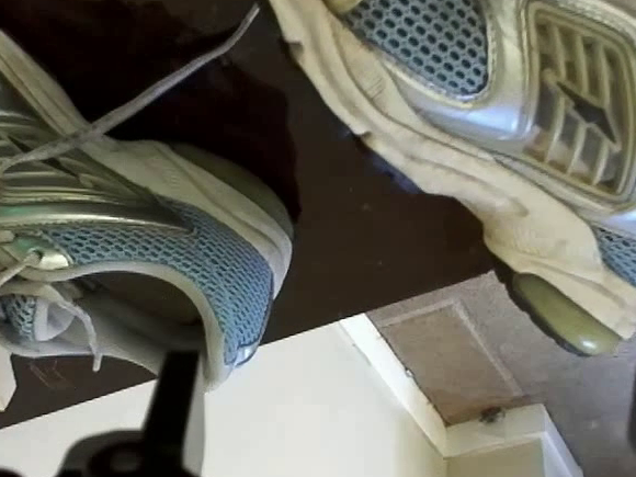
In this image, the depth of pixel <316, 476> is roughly 1.285 m.
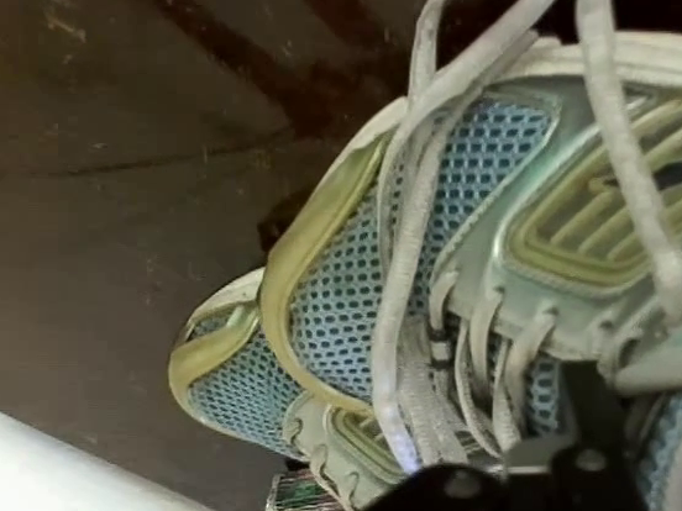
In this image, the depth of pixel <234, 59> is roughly 0.317 m.
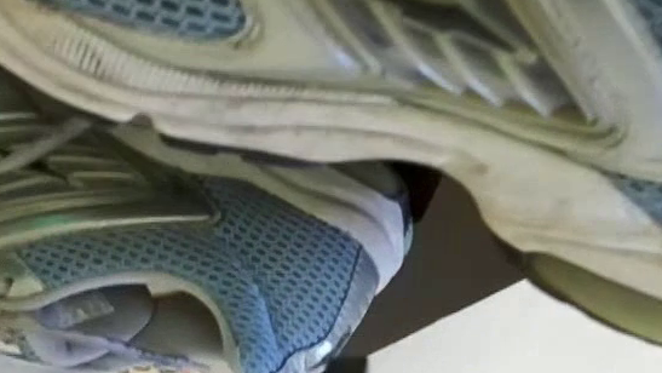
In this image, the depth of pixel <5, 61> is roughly 0.202 m.
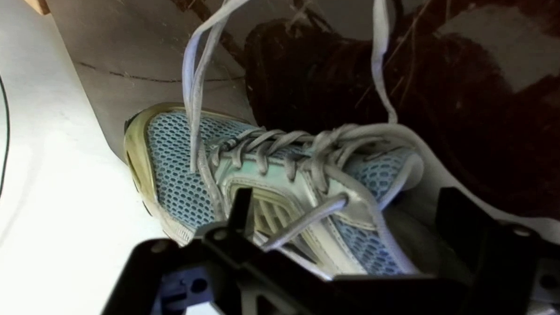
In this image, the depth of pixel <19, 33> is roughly 0.830 m.
